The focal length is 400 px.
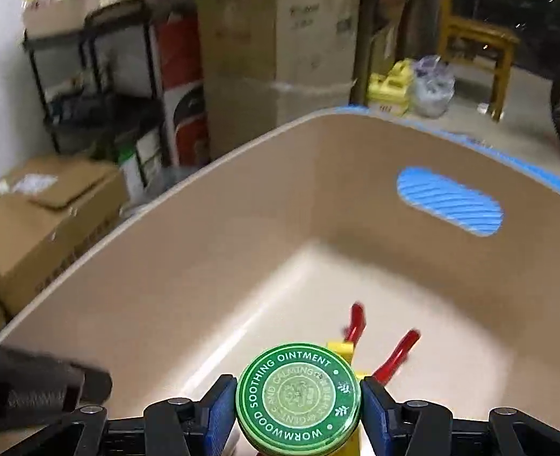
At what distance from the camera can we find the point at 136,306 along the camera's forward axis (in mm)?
197

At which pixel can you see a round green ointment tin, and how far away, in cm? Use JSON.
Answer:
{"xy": [299, 404], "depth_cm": 12.2}

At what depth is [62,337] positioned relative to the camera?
158 mm

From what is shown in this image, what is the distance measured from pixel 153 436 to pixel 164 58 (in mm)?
1039

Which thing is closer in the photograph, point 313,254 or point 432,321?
point 432,321

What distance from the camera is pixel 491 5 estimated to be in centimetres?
237.9

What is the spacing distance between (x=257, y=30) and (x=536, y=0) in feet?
8.660

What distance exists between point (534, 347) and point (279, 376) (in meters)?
0.184

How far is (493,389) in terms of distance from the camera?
22.7 centimetres

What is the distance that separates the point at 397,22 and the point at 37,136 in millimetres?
1381

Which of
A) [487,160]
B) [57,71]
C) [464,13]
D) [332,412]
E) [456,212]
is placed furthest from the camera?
[464,13]

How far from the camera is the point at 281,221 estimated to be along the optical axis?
0.290 meters

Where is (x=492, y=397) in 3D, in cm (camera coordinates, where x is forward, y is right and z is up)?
(22.3, 14.1, -10.8)

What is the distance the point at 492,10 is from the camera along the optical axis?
2400mm

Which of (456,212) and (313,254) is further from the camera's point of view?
(456,212)

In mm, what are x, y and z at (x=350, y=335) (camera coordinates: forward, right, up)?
(267, 49, -73)

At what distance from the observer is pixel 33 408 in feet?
0.376

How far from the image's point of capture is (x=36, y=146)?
1.039m
